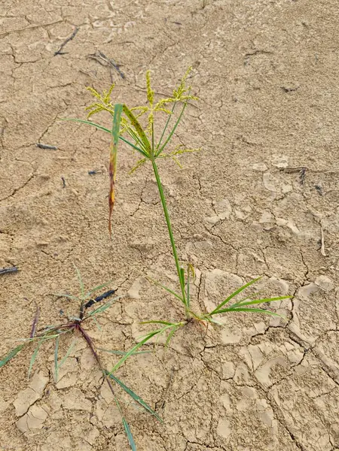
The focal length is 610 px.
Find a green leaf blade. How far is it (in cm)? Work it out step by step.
Position in the image: (135, 397)
Edges: (108, 373), (162, 421)
Apparent size = sqrt((162 - 108)^2 + (421 - 373)^2) = 72 px
True size ≈ 7.2 cm
Depth = focal length * true size / apparent size = 610 * 7.2 / 72 = 61.0 cm
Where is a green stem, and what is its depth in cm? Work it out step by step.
Position in the image: (171, 234)
Edges: (153, 157), (189, 316)
Apparent size = sqrt((189 - 153)^2 + (316 - 157)^2) = 163 px
True size ≈ 16.4 cm
Depth = focal length * true size / apparent size = 610 * 16.4 / 163 = 61.4 cm
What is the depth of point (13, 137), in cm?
85.8
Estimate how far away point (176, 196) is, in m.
0.78
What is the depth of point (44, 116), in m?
0.88
